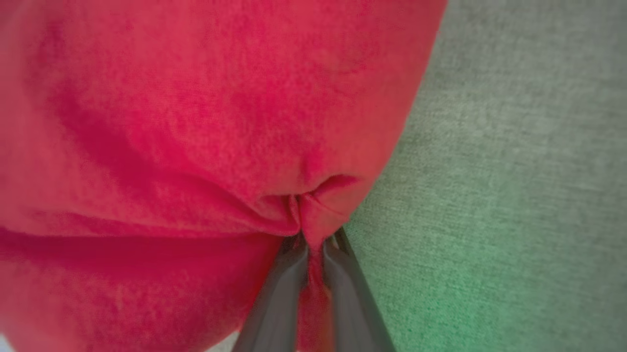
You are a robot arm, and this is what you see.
Q1. What distance is the grey woven-fabric cushion located at (490, 146) from the camera at? A rough figure will do. Tell me briefly.
A1. 0.07m, roughly.

Q2. i need the depth for the point at (541, 36)
A rough figure will do. Tell me briefly.
A2. 0.07m.

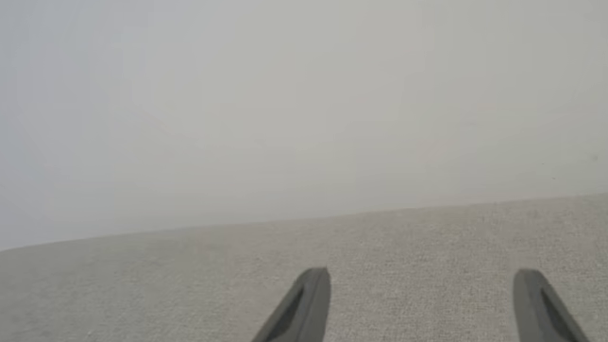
Q3. What distance is the point at (59, 126) from the camera at? A rough figure will do. Tell me briefly.
A3. 0.80m, roughly.

Q4. i need the depth for the point at (209, 82)
A rough figure will do. Tell me briefly.
A4. 0.68m.

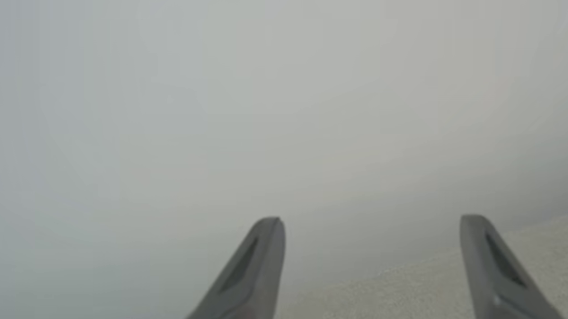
Q5. What distance is the pale wall located at (254, 25) from the camera at? A rough figure will do. Tell me briefly.
A5. 0.35m, roughly.

Q6. i need the depth for the point at (125, 143)
A rough figure will do. Tell me briefly.
A6. 0.40m.

